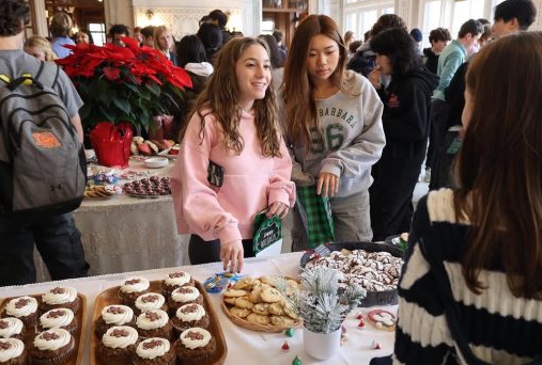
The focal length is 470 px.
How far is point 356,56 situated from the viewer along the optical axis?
3721 mm

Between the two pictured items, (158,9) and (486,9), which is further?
(158,9)

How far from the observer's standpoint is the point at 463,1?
360 inches

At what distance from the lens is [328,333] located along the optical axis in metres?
1.08

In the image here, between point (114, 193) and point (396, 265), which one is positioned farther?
point (114, 193)

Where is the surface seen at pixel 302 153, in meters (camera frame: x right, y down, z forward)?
(0.13, -0.13, 2.04)

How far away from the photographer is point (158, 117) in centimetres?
294

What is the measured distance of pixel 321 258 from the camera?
4.93ft

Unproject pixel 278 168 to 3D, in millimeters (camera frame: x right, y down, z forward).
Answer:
(29, -55, 1796)

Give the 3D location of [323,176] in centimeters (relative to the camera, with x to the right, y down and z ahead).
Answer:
(21, -2, 185)

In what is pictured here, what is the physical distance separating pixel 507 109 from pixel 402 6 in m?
11.4

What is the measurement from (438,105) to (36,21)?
11.4 meters

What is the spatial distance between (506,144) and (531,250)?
17 centimetres

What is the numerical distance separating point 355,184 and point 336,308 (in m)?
1.03

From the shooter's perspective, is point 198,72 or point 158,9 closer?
point 198,72

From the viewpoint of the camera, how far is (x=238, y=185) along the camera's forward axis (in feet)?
5.38

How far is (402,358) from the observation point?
0.86 metres

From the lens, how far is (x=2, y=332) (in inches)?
44.5

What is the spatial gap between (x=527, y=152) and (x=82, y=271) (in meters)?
1.81

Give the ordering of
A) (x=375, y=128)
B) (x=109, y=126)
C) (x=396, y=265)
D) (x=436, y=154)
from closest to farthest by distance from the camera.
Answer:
1. (x=396, y=265)
2. (x=375, y=128)
3. (x=109, y=126)
4. (x=436, y=154)

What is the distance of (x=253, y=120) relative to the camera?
173 cm

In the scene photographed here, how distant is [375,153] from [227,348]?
116 cm

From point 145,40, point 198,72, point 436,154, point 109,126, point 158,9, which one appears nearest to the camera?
point 109,126
